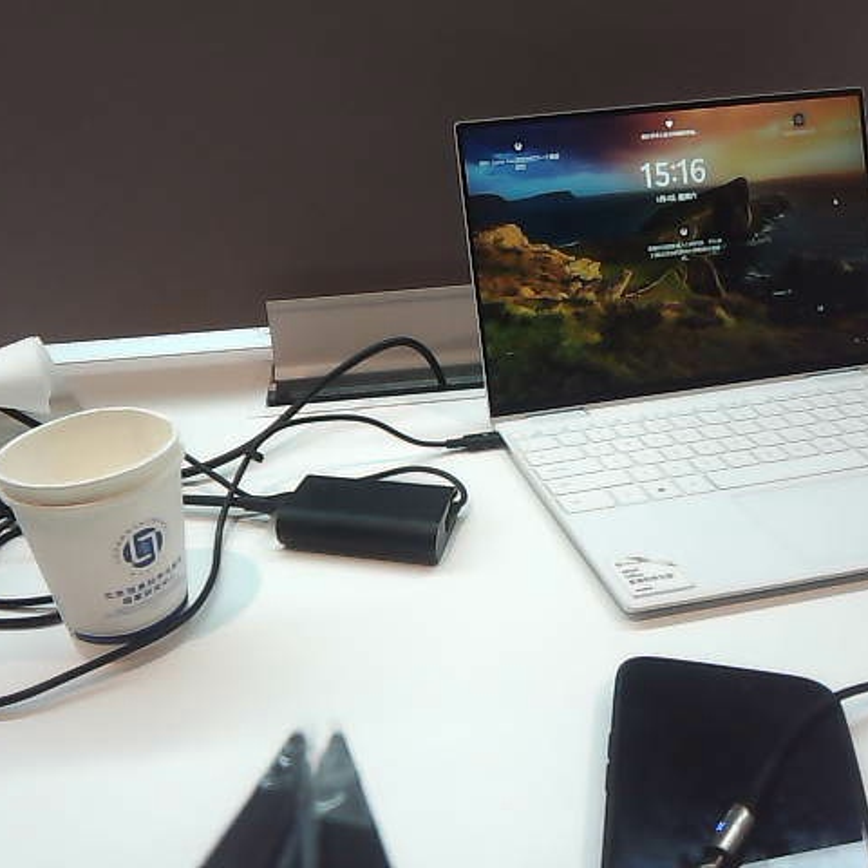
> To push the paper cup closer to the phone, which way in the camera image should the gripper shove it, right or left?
right
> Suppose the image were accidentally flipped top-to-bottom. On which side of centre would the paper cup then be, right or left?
left
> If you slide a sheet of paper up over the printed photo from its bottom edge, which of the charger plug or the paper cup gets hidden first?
the charger plug
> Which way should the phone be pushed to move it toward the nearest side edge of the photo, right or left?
right
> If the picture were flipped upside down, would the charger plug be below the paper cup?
no
